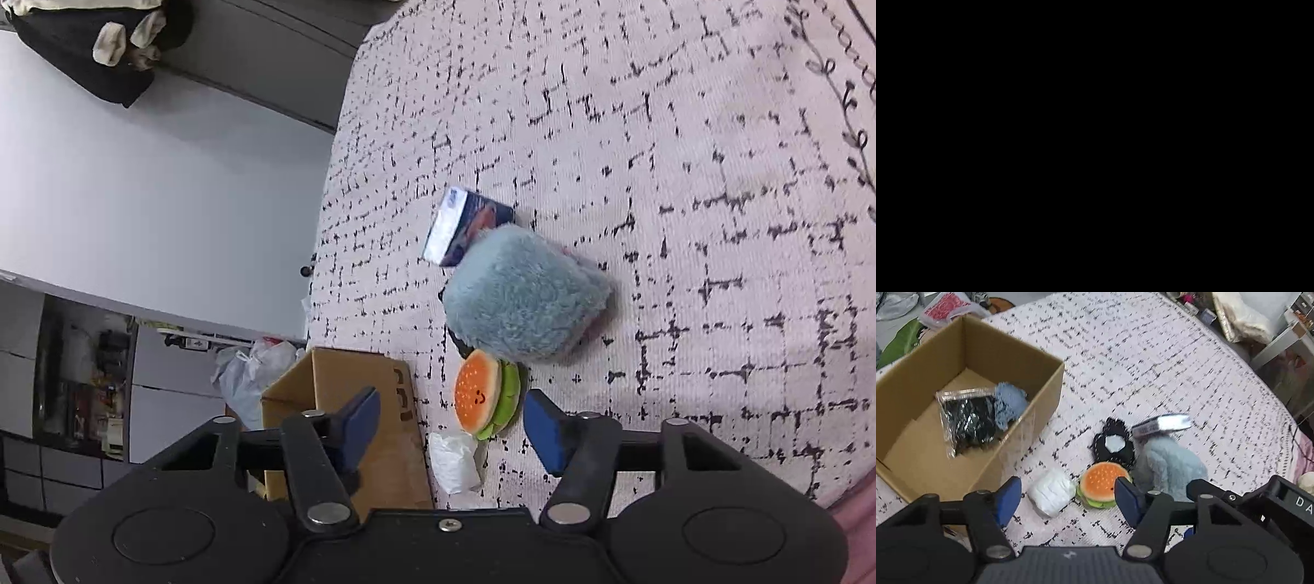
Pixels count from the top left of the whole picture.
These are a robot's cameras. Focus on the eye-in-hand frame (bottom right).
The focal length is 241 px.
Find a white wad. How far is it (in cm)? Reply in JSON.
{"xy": [1051, 492], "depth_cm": 23.6}
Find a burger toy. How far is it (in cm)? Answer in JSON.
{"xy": [1104, 484], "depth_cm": 24.7}
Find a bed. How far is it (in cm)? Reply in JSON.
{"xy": [1153, 345], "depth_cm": 45.8}
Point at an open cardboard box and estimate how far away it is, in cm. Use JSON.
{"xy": [1013, 442], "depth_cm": 20.5}
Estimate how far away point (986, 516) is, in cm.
7.7
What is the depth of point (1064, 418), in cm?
32.4
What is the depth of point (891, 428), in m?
0.228
